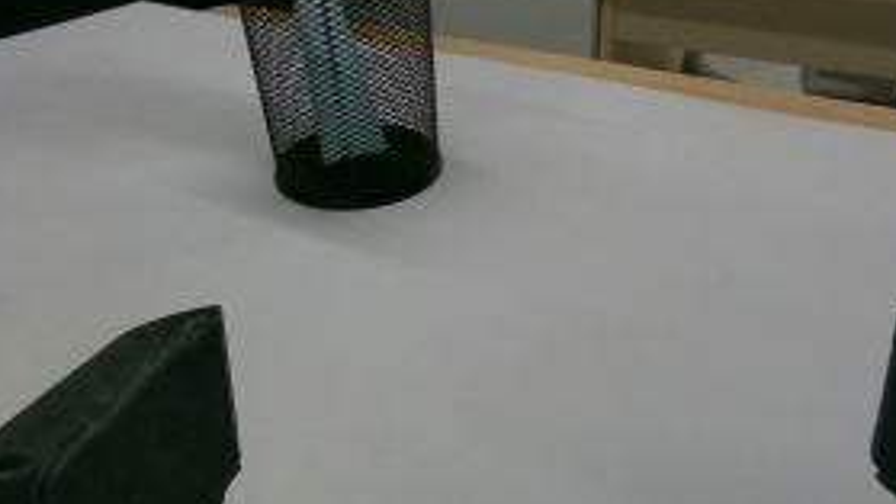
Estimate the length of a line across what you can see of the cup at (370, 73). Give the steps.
Real size ≈ 7.6 cm
Edges: (258, 77), (434, 71)
Apparent size = √((434 - 258)² + (77 - 71)²) = 176 px
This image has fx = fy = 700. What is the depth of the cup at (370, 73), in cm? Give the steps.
Depth = focal length · real size / apparent size = 700 · 7.6 / 176 = 30.2 cm
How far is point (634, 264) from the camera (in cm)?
27.8
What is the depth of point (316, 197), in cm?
32.1
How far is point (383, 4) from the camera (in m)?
0.273
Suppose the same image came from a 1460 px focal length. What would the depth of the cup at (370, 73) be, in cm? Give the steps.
Depth = focal length · real size / apparent size = 1460 · 7.6 / 176 = 63.0 cm
